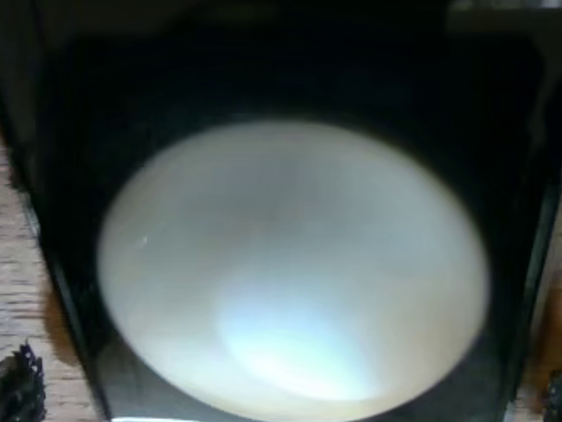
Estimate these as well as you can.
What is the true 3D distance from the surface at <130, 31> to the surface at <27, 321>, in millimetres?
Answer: Approximately 61 millimetres.
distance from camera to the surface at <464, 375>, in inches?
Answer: The camera is 3.7 inches from the surface at <464, 375>.
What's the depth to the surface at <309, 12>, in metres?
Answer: The depth is 0.066 metres.
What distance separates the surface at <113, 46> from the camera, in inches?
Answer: 2.8 inches or so.
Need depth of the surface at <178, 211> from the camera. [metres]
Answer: 0.079 metres, roughly.
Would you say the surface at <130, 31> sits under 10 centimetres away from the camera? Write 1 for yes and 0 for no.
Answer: 1
